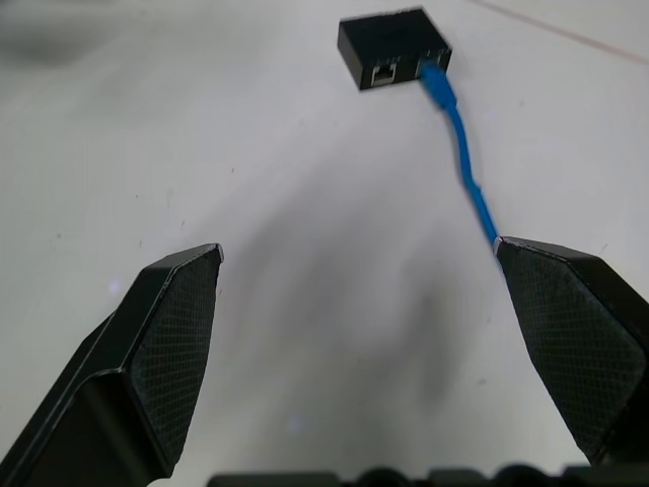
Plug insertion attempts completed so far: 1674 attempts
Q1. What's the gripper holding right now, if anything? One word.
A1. Nothing

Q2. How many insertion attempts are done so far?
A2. 1674 attempts

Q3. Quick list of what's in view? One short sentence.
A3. A small black box with network ports, a blue cable, a white surface and two black gripper fingers are in view.

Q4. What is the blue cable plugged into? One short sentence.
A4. The blue cable is plugged into a small black box with ports.

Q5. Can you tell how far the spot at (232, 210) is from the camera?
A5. 18.7 centimetres.

